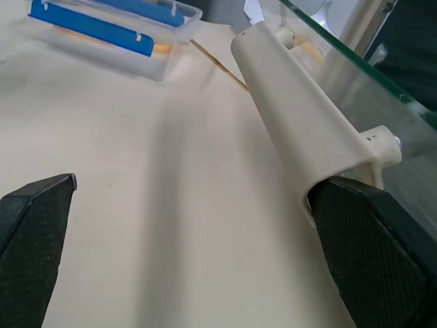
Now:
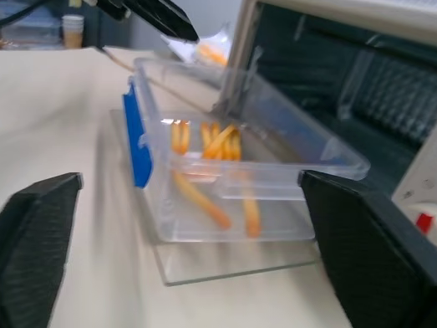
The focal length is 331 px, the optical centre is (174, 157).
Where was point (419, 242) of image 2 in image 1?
on the gripper
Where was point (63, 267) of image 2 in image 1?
on the gripper
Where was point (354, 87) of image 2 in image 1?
out of view
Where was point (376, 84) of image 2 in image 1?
out of view
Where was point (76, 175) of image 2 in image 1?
on the gripper
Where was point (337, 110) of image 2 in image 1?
out of view
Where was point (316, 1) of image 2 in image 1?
out of view
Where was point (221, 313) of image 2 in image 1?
out of view
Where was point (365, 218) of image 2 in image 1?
on the gripper
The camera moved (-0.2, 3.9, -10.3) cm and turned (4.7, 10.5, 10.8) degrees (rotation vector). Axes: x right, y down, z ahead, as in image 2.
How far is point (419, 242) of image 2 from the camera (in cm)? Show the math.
Match in image 1: it moves with the camera, so can't triangulate
Depth ≈ 6.1 cm
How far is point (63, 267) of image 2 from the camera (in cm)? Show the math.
Match in image 1: it moves with the camera, so can't triangulate
Depth ≈ 8.4 cm
